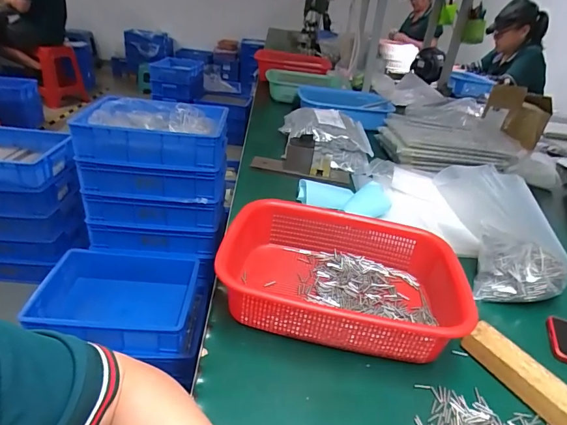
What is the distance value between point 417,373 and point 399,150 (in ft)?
1.95

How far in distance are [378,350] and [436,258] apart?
0.16m

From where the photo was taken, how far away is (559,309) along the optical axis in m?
0.57

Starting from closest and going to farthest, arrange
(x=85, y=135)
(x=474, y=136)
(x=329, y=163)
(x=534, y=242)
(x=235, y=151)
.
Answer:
(x=534, y=242) < (x=329, y=163) < (x=474, y=136) < (x=85, y=135) < (x=235, y=151)

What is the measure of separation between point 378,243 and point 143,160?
0.76 meters

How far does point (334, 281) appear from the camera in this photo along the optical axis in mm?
520

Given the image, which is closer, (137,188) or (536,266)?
(536,266)

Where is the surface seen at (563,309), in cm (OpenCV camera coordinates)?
(41.5, 14.4, 57.2)

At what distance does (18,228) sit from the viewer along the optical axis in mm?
1333

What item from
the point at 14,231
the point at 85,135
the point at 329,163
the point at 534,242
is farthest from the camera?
the point at 14,231

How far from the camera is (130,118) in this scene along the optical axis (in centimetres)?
119.5

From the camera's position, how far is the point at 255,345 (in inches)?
16.80

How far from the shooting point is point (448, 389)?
406 mm

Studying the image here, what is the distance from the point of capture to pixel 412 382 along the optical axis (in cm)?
40.7

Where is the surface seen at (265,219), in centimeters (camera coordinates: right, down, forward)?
(-2.6, 1.0, 56.3)

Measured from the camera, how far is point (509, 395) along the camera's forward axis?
406mm

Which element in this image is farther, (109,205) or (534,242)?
(109,205)

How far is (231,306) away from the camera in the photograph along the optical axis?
0.44m

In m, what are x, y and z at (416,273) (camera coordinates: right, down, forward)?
(0.188, 0.086, 0.547)

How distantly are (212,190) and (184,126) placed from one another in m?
0.22

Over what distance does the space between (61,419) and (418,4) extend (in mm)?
2792

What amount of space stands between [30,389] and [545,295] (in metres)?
0.58

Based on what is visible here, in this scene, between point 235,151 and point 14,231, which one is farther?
point 235,151
